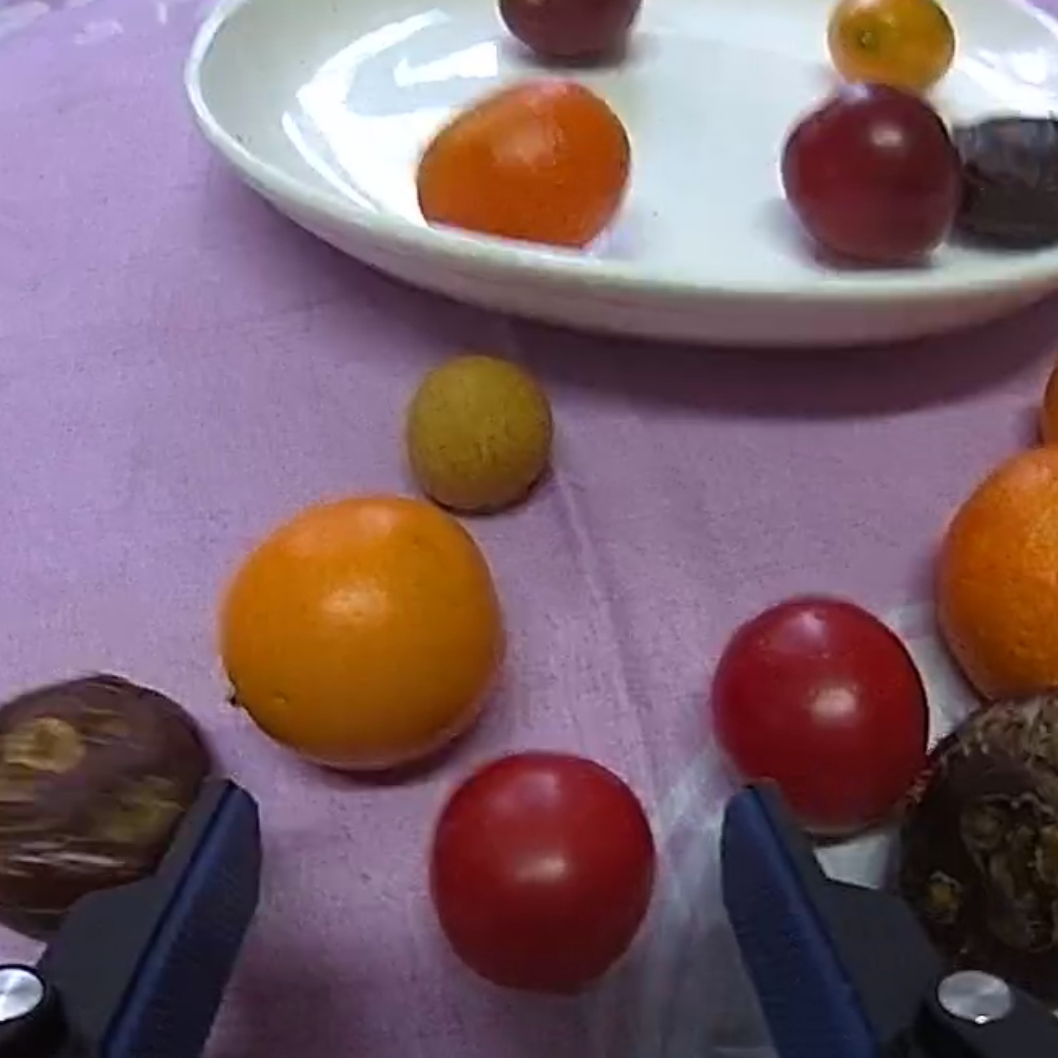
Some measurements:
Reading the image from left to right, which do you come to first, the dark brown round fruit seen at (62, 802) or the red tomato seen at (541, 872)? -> the dark brown round fruit
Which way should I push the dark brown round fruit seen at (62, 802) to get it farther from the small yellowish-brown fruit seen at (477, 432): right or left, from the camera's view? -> left
